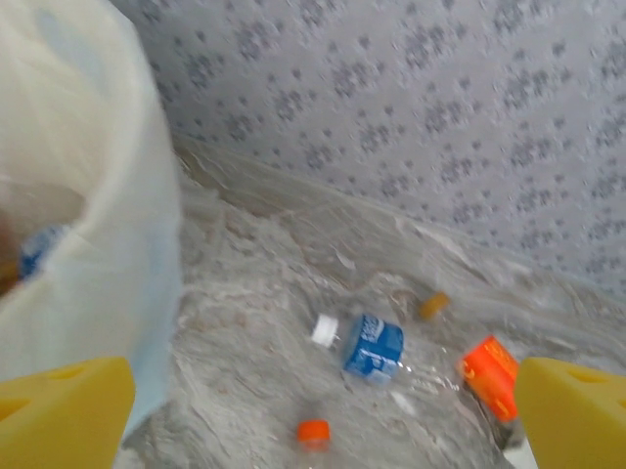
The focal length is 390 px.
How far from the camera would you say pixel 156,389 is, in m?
Around 0.150 metres.

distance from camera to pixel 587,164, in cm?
Around 45.1 centimetres.

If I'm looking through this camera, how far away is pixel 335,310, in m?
Around 0.459 metres.

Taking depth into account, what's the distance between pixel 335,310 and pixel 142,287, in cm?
Around 34.2 centimetres.

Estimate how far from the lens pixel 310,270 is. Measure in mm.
Around 479 millimetres.

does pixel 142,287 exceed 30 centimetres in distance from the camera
No.

